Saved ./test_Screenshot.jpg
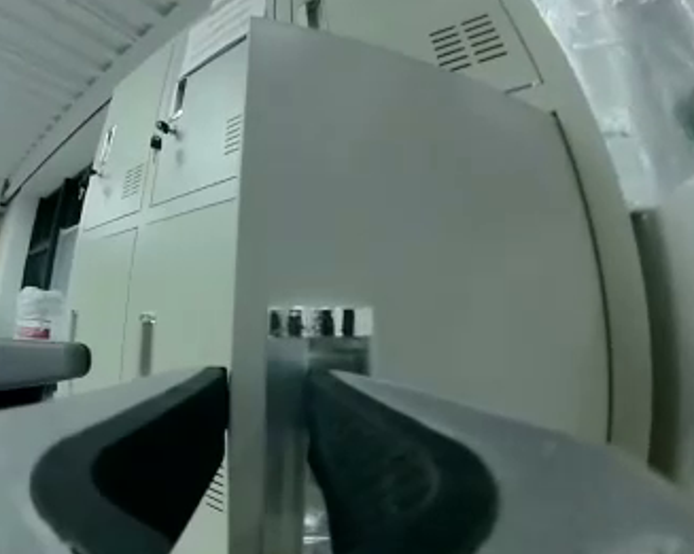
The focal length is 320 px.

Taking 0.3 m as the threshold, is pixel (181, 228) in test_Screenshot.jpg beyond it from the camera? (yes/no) Yes
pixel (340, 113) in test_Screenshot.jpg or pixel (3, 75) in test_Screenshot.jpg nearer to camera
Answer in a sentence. That would be pixel (340, 113) in test_Screenshot.jpg.
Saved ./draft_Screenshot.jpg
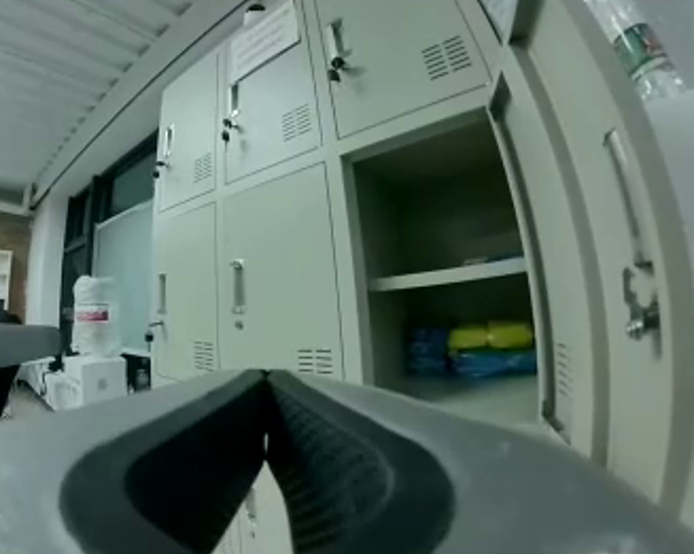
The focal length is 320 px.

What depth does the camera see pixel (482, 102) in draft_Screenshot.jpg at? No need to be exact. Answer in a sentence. I'd say 0.41 m.
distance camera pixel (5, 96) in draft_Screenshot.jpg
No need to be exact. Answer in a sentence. That's 1.44 m.
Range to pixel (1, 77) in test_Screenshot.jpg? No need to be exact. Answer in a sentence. Pixel (1, 77) in test_Screenshot.jpg sits about 1.22 m away.
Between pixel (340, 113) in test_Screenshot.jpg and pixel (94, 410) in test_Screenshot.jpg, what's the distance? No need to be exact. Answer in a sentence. I get 0.14 m.
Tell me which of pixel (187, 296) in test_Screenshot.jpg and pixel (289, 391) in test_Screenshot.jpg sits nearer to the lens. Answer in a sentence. That's pixel (289, 391) in test_Screenshot.jpg.
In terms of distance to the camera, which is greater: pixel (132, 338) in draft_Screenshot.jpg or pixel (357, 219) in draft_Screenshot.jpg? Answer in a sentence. I think pixel (132, 338) in draft_Screenshot.jpg.
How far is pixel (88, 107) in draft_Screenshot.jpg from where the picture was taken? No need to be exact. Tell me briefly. Maybe 1.97 m.
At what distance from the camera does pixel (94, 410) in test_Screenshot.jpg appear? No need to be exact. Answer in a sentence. Its depth is about 0.06 m.
